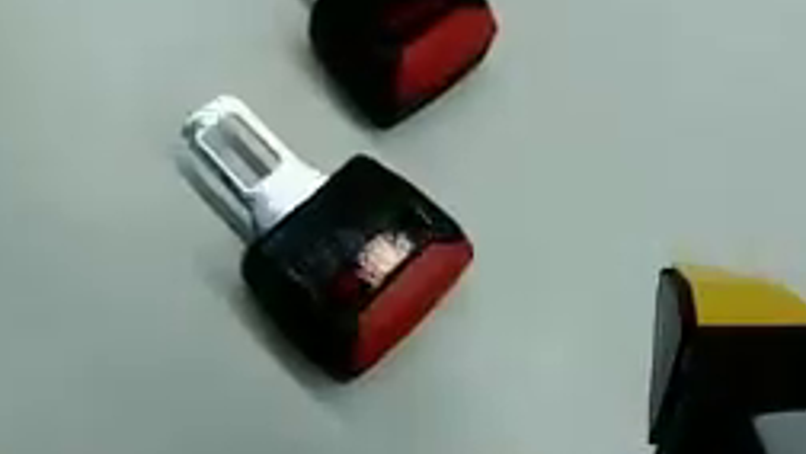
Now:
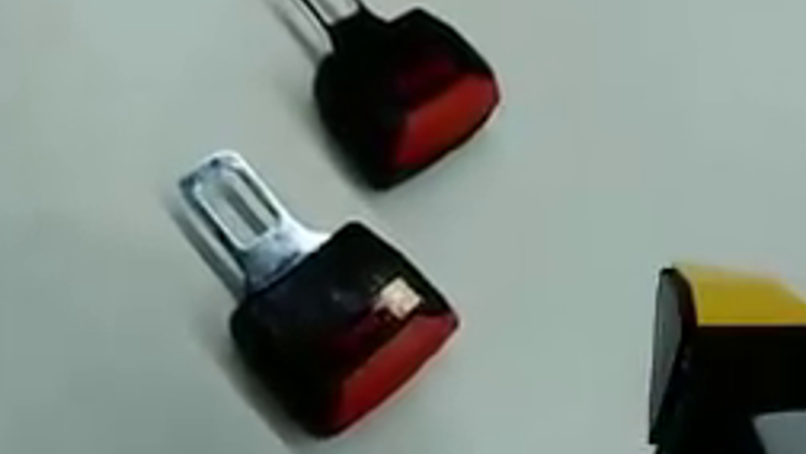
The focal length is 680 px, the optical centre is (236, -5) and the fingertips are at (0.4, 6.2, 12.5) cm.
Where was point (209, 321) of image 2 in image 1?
[218, 265]
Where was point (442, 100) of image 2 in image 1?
[438, 33]
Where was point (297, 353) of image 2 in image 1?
[310, 293]
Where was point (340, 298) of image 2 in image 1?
[348, 237]
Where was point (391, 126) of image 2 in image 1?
[389, 62]
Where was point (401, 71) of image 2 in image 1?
[394, 8]
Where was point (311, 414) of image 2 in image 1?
[329, 356]
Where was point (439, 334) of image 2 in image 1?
[455, 262]
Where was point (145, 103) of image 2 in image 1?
[140, 64]
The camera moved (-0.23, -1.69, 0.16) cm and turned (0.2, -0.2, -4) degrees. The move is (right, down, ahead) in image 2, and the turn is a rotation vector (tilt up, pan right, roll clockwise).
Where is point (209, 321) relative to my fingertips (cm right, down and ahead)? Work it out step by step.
Same point in image 1: (218, 265)
Lens distortion: too large to triangulate
Depth ≈ 18.3 cm
Right of the camera ≈ -0.8 cm
Down from the camera ≈ 9.5 cm
From the fingertips = (right, down, depth) - fingertips = (-0.8, 9.5, 18.3) - (0.4, 6.2, 12.5) = (-1.2, 3.3, 5.8) cm
Between the fingers? no
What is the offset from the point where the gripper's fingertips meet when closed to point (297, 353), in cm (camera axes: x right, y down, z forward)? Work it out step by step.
Same point in image 1: (310, 293)
Lens distortion: too large to triangulate
Depth ≈ 15.8 cm
Right of the camera ≈ 1.6 cm
Down from the camera ≈ 9.2 cm
From the fingertips = (right, down, depth) - fingertips = (1.6, 9.2, 15.8) - (0.4, 6.2, 12.5) = (1.2, 3.0, 3.3) cm
Between the fingers? no
